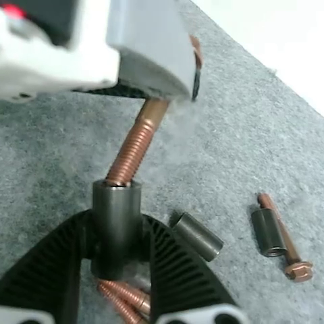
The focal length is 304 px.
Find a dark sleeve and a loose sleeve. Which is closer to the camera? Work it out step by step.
Dark sleeve: pixel (117, 200), depth ≈ 11.2 cm
Loose sleeve: pixel (197, 235), depth ≈ 20.1 cm
Depths: 11.2 < 20.1
Closer: dark sleeve
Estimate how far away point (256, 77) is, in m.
0.41
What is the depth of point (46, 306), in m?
0.08
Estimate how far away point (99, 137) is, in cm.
24.3
